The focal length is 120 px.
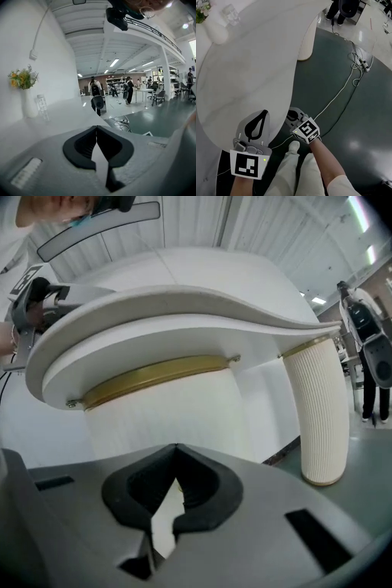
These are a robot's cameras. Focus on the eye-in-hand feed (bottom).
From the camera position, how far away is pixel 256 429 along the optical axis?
0.720 metres

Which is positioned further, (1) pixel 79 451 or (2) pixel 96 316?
(1) pixel 79 451

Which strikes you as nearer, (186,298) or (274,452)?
(186,298)

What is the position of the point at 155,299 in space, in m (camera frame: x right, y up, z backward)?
(-0.025, 0.062, -0.062)

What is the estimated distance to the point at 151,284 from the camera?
2.464ft

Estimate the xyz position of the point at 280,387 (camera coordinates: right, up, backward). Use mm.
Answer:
(629, 33, -784)

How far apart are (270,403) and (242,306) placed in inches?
32.31

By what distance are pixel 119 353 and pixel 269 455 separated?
99.6cm

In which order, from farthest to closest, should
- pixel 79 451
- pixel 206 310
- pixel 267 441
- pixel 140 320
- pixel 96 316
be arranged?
pixel 267 441 → pixel 79 451 → pixel 206 310 → pixel 140 320 → pixel 96 316

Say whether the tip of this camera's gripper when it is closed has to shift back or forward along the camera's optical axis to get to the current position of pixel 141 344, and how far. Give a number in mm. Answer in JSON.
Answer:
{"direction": "back", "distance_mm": 23}

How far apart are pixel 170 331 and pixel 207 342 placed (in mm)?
55

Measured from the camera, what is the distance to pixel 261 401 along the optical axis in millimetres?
741

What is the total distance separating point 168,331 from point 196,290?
38 millimetres

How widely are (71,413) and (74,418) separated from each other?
0.119 feet

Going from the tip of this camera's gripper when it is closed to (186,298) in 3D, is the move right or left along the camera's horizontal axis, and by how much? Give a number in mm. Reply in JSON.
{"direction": "right", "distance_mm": 19}

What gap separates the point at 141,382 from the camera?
12.5cm

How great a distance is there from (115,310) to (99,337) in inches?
0.96

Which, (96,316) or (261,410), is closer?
(96,316)

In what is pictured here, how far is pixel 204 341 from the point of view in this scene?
11.7 cm

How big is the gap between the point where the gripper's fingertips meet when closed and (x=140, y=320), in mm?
110

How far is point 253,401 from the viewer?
730 mm

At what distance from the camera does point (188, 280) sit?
81.5cm

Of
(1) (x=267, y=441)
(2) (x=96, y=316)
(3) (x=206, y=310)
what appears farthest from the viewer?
(1) (x=267, y=441)

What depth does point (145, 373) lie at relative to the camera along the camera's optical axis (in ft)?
0.413

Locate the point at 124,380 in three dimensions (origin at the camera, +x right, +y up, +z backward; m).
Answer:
(-0.084, 0.014, -0.120)

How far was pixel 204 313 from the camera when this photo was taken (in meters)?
0.094

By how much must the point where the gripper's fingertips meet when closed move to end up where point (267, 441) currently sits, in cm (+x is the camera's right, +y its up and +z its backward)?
(52.4, -28.8, -61.9)
